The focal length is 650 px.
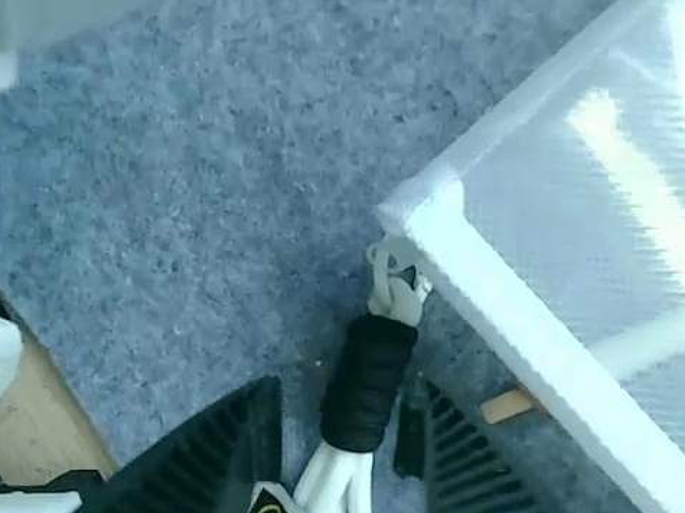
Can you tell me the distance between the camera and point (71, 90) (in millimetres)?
183

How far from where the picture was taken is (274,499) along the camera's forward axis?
0.515 feet

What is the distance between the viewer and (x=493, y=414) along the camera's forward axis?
0.529 ft

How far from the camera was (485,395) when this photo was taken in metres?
0.166

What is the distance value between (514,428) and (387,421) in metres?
0.035

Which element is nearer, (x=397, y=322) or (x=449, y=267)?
(x=449, y=267)

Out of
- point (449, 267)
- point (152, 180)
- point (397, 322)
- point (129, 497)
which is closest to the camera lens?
point (129, 497)

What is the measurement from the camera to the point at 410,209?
12.8cm

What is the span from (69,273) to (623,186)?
15.0 cm

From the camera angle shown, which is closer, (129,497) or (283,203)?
(129,497)

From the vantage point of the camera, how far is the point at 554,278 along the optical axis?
0.169 metres

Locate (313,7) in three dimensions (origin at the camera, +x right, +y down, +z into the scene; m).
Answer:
(-0.008, -0.069, 0.182)

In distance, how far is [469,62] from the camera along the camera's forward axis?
17.8cm

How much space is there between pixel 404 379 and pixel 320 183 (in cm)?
5.7

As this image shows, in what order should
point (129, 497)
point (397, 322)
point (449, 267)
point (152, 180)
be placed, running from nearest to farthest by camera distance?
point (129, 497) < point (449, 267) < point (397, 322) < point (152, 180)

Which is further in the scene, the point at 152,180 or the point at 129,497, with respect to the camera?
the point at 152,180

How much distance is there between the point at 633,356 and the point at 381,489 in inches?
2.83

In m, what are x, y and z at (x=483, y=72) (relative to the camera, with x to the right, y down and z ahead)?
(0.038, -0.049, 0.177)

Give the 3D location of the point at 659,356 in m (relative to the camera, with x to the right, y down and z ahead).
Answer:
(0.079, 0.025, 0.165)

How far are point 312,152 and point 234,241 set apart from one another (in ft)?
0.106

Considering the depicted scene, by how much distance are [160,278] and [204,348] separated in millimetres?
22

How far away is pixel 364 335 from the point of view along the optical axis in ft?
0.512

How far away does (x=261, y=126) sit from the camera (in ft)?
0.586
